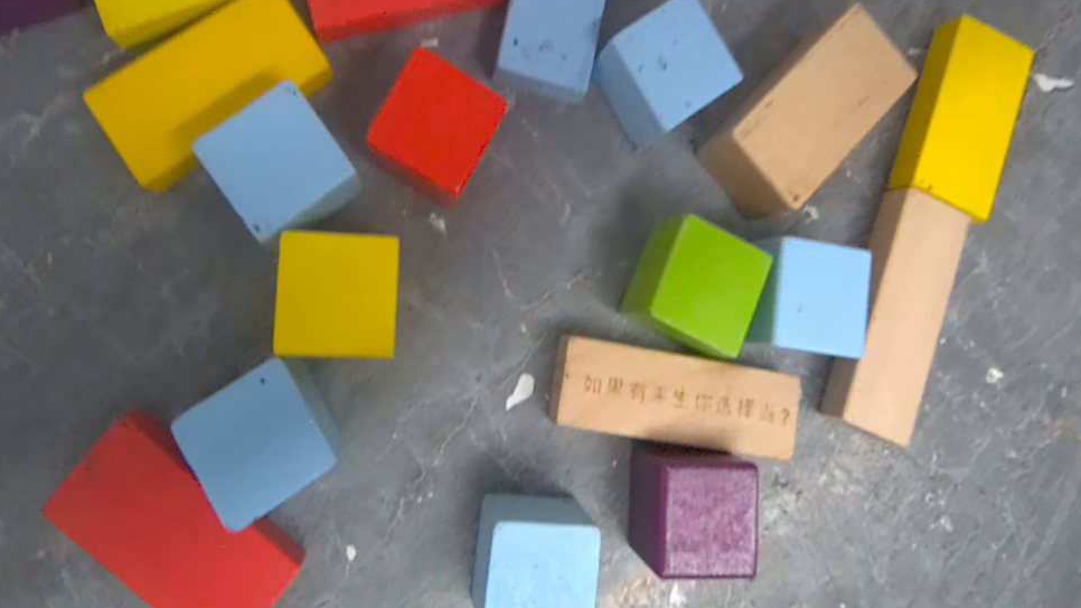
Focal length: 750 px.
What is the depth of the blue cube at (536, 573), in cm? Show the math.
Physical size ≈ 3.3 cm
Edge pixels: (473, 570), (599, 576)
Size in pixels = sqrt((599 - 473)^2 + (576 - 570)^2) = 126 px
Distance from the camera = focal length * physical size / size in pixels = 750 * 3.3 / 126 = 19.6 cm
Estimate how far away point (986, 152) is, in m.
0.25
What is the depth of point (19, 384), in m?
0.20
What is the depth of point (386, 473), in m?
0.22
